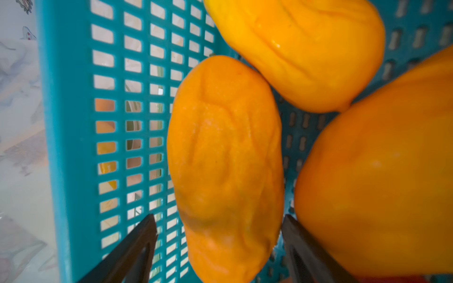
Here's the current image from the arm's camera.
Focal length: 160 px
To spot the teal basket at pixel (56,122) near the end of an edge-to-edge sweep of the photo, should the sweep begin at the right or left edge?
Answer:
right
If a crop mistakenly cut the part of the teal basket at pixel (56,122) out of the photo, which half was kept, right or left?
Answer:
right
